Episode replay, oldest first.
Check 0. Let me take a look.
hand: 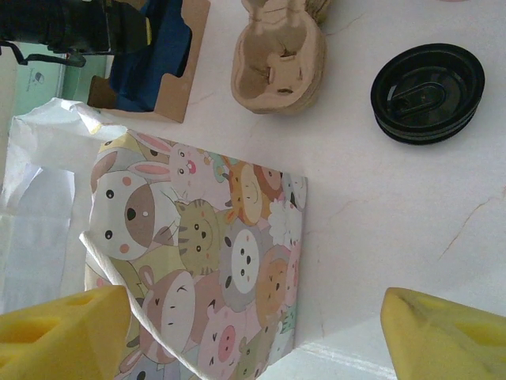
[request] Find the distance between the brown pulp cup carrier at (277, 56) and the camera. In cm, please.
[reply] 38.0 cm
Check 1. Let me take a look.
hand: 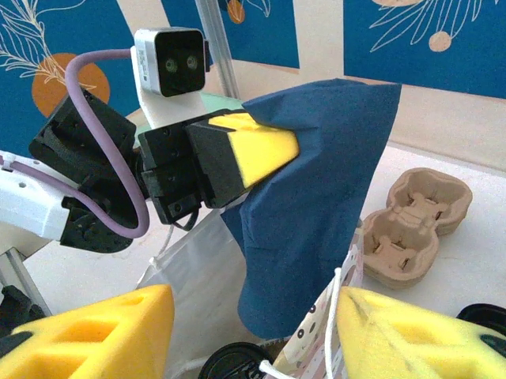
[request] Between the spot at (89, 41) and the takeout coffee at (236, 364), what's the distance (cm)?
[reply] 70.2 cm
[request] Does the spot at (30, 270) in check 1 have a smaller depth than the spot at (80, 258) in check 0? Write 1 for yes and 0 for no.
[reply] 0
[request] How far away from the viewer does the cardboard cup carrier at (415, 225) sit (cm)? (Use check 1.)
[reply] 45.0 cm
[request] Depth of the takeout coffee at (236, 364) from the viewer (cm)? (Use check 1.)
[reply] 31.3 cm
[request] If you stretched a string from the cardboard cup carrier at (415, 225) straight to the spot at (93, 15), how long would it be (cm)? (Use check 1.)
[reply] 74.8 cm
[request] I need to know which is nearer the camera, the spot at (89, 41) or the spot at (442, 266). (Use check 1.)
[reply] the spot at (442, 266)
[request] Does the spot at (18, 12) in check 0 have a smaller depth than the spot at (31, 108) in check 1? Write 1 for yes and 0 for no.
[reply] 1
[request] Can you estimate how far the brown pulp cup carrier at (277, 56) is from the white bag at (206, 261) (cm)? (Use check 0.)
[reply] 27.7 cm
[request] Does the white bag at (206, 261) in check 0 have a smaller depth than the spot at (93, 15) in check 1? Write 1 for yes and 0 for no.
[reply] 1
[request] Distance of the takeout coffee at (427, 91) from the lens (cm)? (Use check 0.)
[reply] 29.1 cm
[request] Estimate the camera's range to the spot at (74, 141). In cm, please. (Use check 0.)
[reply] 25.8 cm
